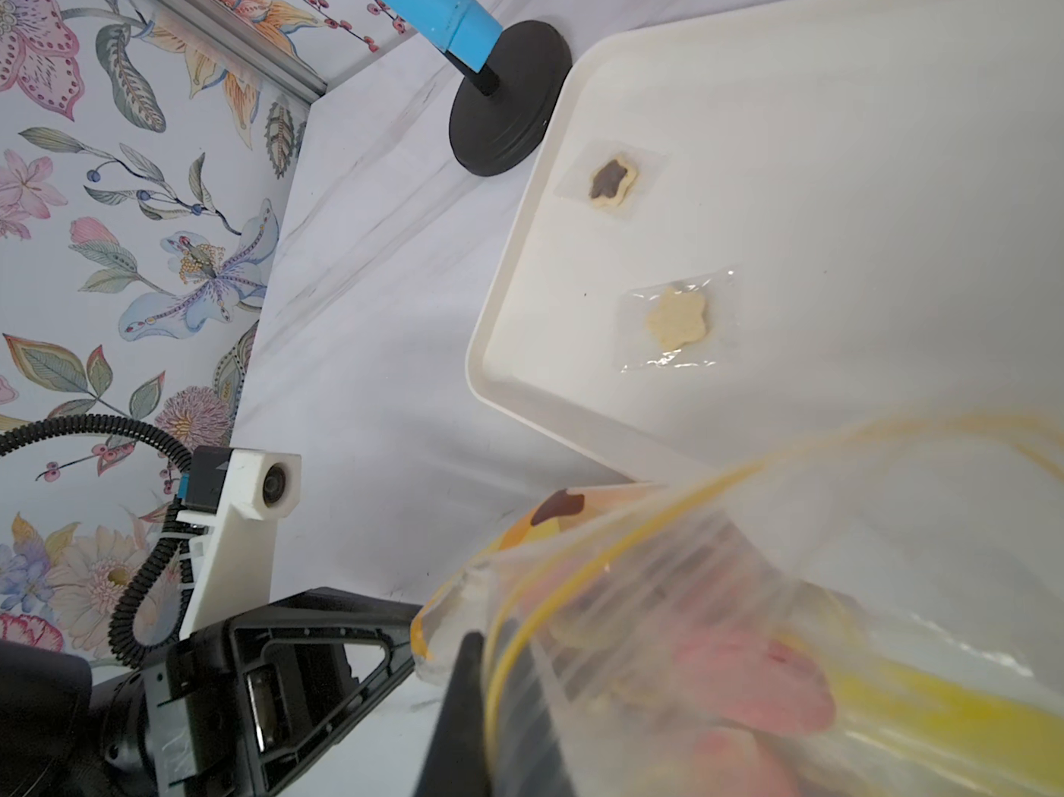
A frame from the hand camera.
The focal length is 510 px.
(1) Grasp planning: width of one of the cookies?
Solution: Width-wise, one of the cookies comes in at 30 mm.
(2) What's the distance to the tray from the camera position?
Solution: The range from the camera to the tray is 215 mm.
